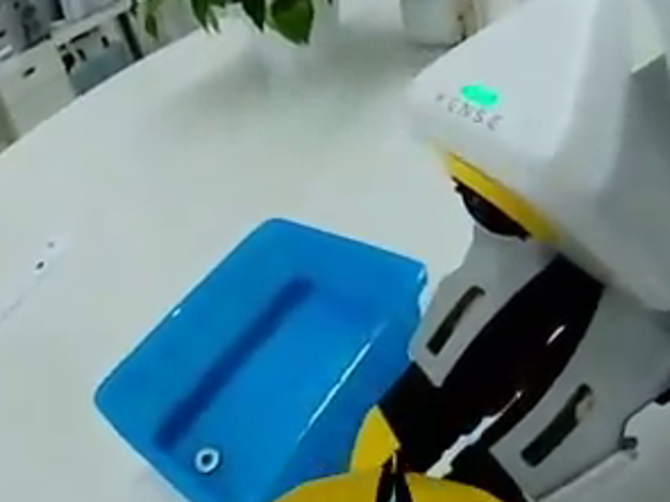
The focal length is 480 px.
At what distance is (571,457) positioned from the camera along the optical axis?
10.6 cm

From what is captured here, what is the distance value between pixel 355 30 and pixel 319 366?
0.668m

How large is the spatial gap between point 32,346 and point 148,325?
0.424ft

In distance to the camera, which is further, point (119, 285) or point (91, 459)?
point (119, 285)

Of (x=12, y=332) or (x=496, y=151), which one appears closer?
(x=496, y=151)

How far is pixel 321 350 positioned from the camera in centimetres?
29.3

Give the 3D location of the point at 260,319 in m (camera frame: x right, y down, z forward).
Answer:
(-0.051, 0.046, 0.317)

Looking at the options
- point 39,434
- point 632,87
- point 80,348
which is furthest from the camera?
point 80,348

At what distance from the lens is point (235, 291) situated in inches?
11.86

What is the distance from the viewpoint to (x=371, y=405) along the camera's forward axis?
0.250m

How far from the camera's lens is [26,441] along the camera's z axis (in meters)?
0.284

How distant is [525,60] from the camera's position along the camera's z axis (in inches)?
3.12

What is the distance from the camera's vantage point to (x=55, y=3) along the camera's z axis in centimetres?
253.5

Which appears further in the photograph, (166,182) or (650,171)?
(166,182)

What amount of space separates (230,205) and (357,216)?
5.08 inches

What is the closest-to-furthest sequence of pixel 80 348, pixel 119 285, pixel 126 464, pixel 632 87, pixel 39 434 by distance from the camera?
pixel 632 87 < pixel 126 464 < pixel 39 434 < pixel 80 348 < pixel 119 285

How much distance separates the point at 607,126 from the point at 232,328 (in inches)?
10.59

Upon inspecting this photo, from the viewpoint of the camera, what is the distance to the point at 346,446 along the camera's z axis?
0.785ft

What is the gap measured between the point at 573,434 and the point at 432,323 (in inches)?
2.42

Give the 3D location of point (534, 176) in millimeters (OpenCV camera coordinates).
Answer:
(32, -12, 73)

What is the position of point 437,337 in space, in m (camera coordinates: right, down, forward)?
(0.033, 0.029, 0.153)

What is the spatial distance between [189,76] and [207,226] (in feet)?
1.572

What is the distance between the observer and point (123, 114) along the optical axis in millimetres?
720
